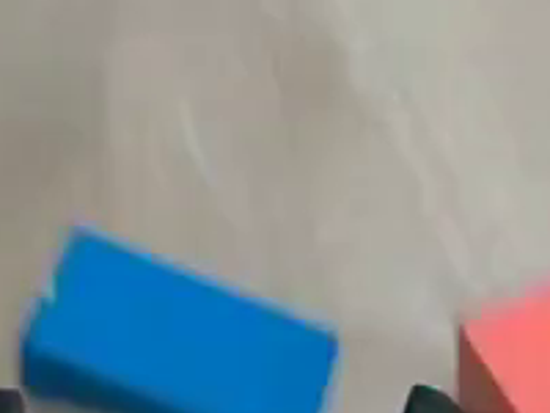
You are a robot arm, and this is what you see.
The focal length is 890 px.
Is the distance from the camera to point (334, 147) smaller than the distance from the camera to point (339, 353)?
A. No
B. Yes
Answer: A
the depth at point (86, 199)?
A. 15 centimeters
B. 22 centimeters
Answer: B
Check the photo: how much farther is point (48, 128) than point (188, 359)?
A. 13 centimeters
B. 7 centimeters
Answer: B
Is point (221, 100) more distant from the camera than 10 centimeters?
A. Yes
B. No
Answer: A
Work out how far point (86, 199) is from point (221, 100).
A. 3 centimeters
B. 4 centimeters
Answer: B
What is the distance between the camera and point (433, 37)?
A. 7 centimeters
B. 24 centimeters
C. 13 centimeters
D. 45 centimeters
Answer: B
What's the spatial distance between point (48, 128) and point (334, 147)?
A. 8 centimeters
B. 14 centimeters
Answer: A
